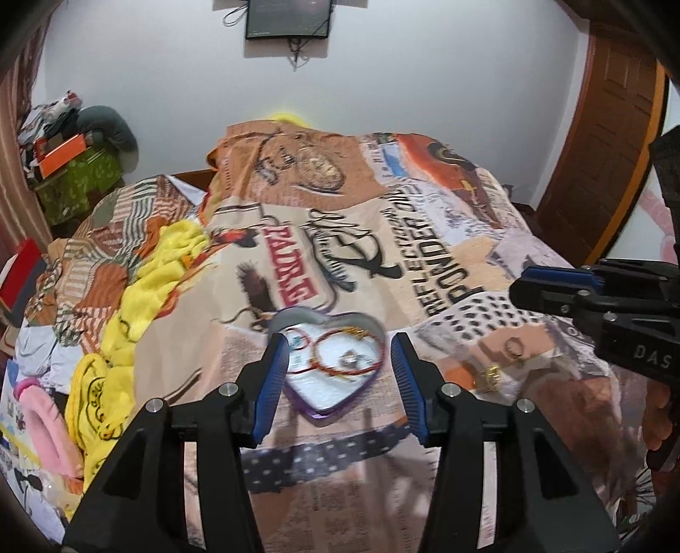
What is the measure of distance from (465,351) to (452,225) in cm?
23.9

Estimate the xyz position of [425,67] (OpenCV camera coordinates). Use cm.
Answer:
(46.7, -113.9, 104.4)

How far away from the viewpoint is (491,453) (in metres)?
0.130

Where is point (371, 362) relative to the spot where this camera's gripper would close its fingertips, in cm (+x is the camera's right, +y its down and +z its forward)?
(2.4, 3.4, 6.7)

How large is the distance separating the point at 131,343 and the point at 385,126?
1502 millimetres

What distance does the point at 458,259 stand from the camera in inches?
12.39

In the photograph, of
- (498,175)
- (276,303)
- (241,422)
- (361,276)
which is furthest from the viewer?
(498,175)

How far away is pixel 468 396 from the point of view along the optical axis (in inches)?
2.77

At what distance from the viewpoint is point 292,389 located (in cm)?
17.0

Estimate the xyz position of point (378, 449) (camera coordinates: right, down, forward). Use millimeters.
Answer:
(29, 134, 167)

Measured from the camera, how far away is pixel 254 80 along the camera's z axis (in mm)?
997

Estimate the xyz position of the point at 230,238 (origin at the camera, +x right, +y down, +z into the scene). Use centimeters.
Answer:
(-13.4, -4.4, 29.7)

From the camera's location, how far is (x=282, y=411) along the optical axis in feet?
0.601

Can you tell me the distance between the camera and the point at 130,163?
1.098 meters

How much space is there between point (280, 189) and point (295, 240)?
215 mm

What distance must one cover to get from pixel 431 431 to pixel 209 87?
1520mm

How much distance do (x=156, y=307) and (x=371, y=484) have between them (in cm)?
34.0

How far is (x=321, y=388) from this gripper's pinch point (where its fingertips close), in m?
0.068

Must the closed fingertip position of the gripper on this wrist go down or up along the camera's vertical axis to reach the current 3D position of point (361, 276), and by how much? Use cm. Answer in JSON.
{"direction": "up", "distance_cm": 3.3}

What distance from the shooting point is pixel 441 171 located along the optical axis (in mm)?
667

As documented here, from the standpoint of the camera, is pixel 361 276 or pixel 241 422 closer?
pixel 241 422

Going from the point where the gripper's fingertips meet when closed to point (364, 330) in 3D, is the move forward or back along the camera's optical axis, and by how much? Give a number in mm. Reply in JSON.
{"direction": "forward", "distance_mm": 97}

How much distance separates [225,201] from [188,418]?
0.449 metres

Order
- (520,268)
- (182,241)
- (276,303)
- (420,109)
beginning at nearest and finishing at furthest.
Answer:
(276,303) → (520,268) → (182,241) → (420,109)

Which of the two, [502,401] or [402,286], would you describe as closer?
[502,401]

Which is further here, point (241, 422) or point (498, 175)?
point (498, 175)

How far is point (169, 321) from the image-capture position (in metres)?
0.234
